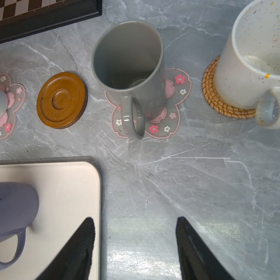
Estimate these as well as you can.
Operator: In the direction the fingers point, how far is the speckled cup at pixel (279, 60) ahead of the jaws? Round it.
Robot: 17 cm.
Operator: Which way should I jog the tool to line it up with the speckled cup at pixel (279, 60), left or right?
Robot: Right.
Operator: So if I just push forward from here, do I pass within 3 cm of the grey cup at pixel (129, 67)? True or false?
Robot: False.
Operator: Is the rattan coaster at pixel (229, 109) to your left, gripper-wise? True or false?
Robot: False.
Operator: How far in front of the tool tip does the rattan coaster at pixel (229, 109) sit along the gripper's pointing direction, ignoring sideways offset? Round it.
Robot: 17 cm.
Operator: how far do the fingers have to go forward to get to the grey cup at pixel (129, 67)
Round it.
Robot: 19 cm.
